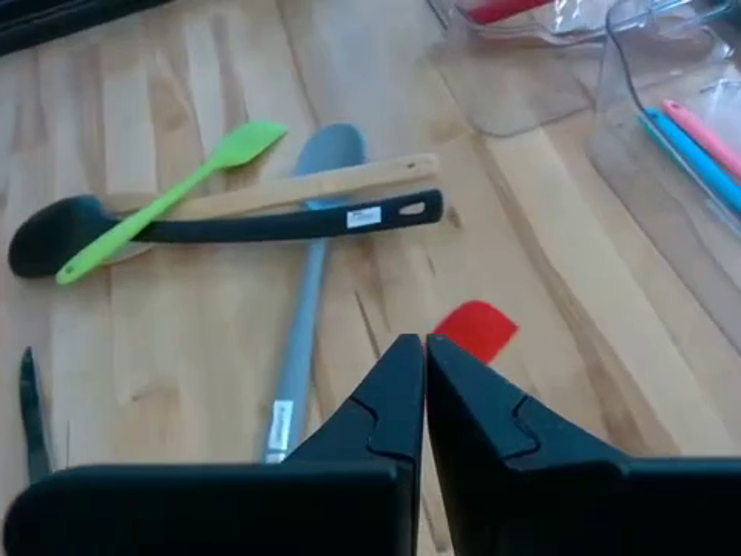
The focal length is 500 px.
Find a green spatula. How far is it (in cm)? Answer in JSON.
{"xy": [253, 138], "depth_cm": 41.8}
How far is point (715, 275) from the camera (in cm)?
31.9
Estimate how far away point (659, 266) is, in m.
0.326
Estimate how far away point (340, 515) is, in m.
0.035
